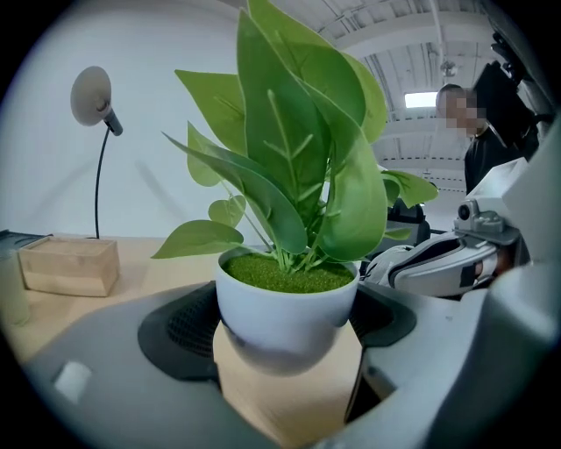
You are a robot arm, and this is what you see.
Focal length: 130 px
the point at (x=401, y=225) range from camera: 29.0in
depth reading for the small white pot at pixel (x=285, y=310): 2.3in
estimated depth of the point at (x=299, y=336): 2.5in
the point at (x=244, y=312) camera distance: 2.6in
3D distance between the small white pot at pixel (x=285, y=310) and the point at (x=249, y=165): 3.3in
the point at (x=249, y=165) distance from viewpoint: 3.0in
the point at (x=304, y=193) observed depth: 3.2in
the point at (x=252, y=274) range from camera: 3.7in
